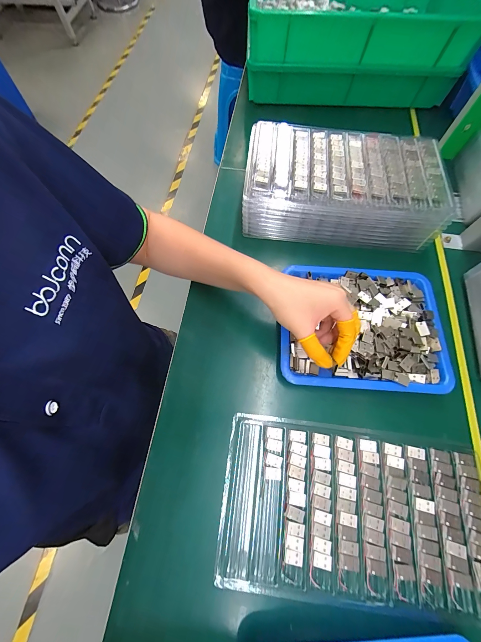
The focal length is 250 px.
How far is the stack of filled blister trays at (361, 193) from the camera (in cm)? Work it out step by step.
Endpoints: (244, 181), (454, 202)
Real span ≈ 34.7 cm
Span in the image = √((454 − 244)² + (202 − 181)²) = 211 px
Distance from the camera = focal length × real span / span in the image = 250 × 34.7 / 211 = 41.1 cm
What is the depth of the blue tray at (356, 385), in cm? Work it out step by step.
Endpoints: (280, 332), (444, 332)
Real span ≈ 22.5 cm
Span in the image = 444 − 280 = 164 px
Distance from the camera = focal length × real span / span in the image = 250 × 22.5 / 164 = 34.3 cm
